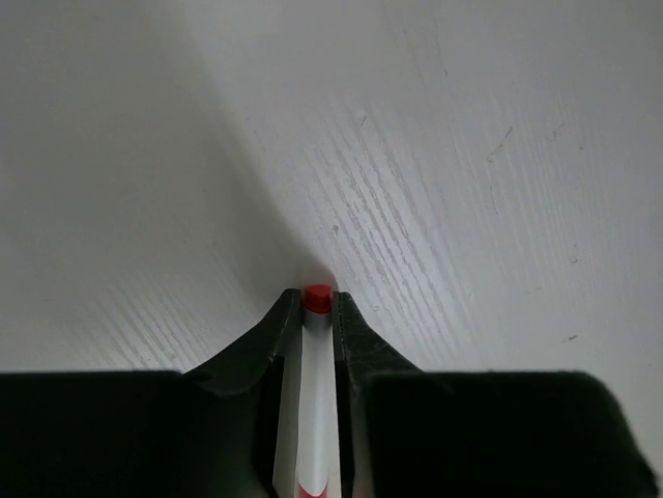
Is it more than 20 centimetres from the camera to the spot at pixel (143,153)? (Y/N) N.
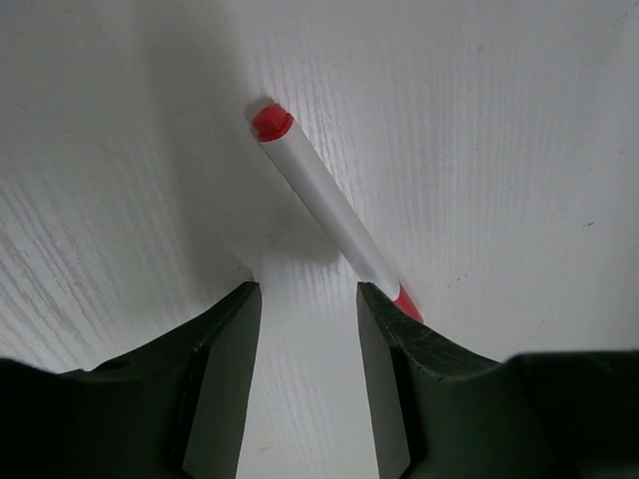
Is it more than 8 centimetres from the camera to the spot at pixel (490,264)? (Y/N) Y.
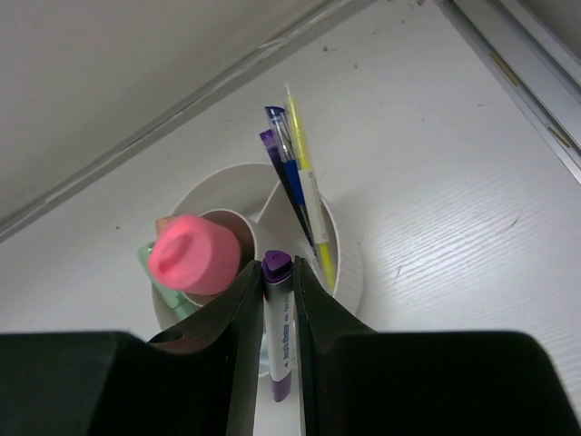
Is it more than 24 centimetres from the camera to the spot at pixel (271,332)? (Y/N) N.
